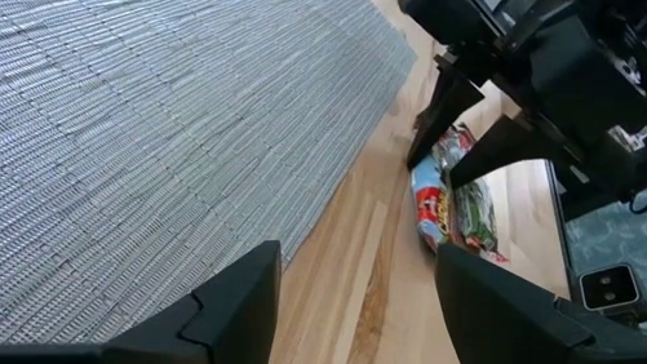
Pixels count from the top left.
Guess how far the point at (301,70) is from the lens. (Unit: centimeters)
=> 27.8 cm.
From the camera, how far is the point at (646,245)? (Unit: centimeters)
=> 185.3 cm.
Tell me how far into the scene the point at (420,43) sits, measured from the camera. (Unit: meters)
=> 0.457 m.
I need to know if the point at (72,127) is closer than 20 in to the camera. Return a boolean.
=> True
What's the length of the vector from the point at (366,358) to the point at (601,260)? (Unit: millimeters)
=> 2275 mm.
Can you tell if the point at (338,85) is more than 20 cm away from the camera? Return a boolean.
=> True
